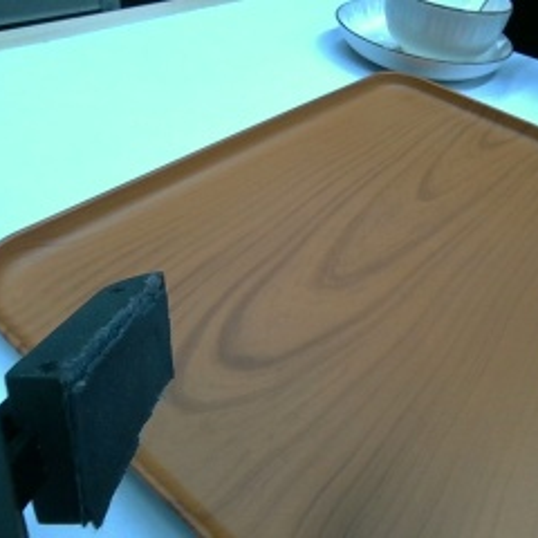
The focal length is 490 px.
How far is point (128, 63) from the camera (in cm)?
41.1
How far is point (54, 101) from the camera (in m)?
0.350
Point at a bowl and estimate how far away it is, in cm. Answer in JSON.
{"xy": [442, 28], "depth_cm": 42.5}
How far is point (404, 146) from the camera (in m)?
0.358
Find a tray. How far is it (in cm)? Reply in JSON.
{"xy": [366, 236], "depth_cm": 28.0}
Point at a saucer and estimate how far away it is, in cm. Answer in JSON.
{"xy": [386, 57], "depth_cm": 44.3}
